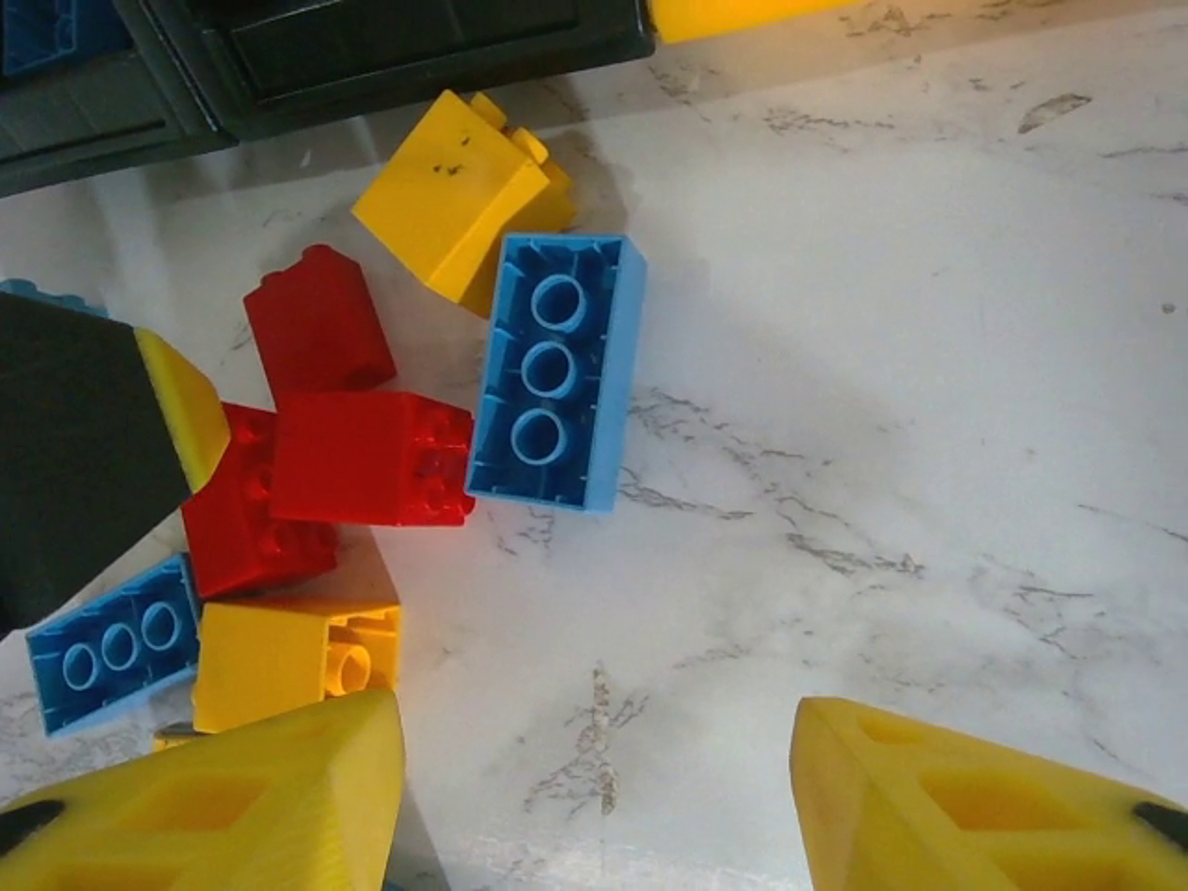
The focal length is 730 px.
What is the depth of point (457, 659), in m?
0.194
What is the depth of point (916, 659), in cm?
15.9
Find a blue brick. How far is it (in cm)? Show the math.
Position in the image: (557, 370)
Opposite edges: (539, 503), (577, 235)
Size in pixels = √((577 − 539)² + (503 − 235)²) = 271 px
Physical size ≈ 6.3 cm
Depth = focal length × physical size ÷ size in pixels = 730 × 6.3 ÷ 271 = 17.0 cm
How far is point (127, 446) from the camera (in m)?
0.138
